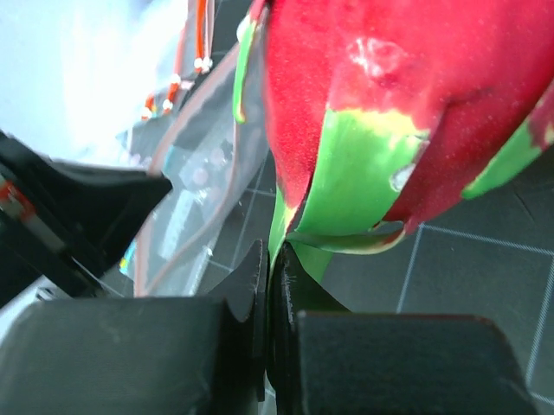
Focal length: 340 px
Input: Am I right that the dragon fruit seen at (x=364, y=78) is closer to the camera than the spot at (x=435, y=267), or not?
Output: Yep.
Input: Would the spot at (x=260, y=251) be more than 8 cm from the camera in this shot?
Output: Yep.
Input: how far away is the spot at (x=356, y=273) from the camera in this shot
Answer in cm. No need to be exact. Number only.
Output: 35
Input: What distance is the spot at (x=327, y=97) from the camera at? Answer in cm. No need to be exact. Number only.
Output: 8
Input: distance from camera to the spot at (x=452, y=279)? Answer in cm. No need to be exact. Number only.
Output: 30
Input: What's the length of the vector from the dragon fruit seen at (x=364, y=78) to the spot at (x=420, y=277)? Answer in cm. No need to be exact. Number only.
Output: 28
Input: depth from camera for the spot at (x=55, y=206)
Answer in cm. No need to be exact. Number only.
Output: 17
